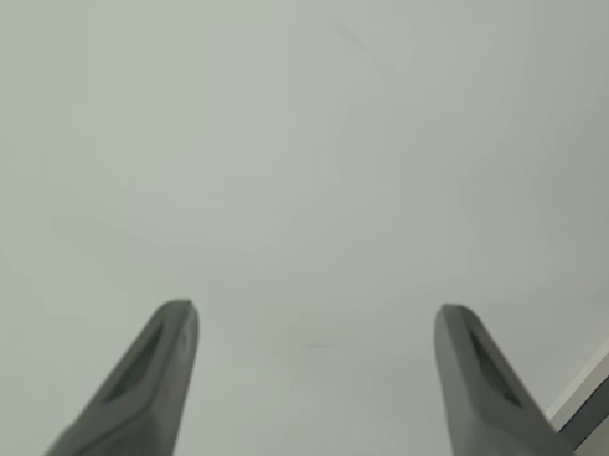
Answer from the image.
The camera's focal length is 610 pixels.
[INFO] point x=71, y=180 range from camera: 60.5cm
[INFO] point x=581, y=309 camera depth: 64.6cm
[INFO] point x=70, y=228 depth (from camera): 62.9cm
